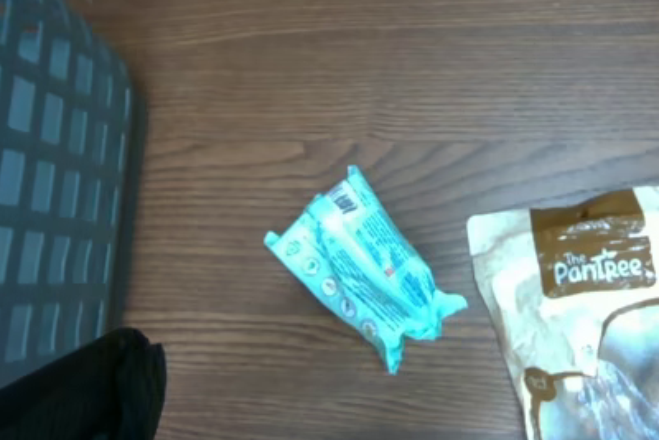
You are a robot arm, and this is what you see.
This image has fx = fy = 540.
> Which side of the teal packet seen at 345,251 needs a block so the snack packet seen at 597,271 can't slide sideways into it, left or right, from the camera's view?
right
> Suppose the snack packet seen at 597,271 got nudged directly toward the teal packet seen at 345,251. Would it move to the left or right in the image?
left
